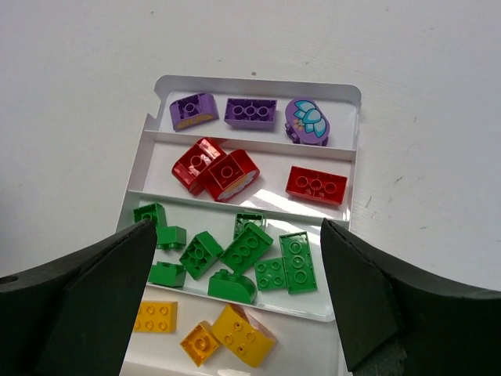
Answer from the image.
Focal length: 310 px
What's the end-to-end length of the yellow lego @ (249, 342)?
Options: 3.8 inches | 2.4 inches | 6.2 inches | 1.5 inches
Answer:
2.4 inches
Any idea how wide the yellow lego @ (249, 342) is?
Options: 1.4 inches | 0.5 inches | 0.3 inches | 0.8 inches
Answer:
1.4 inches
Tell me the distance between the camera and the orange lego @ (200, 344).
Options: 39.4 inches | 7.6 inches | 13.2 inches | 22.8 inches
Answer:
13.2 inches
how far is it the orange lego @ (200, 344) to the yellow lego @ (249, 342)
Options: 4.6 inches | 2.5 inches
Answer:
2.5 inches
